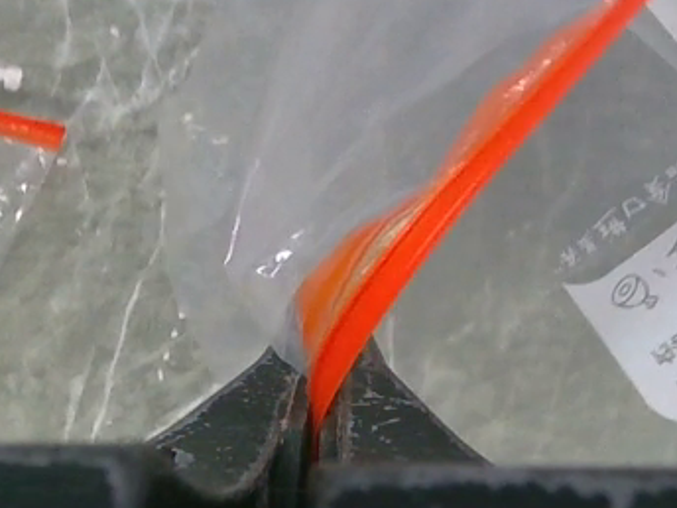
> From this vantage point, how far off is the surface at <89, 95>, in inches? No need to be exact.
14
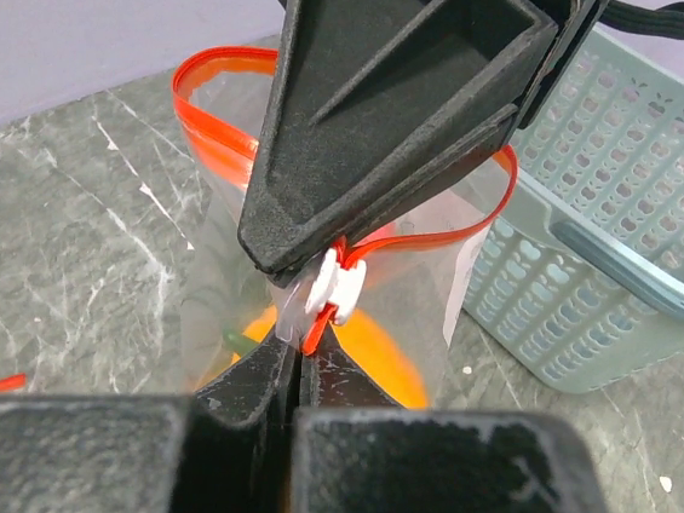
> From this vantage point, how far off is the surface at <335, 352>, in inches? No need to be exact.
4
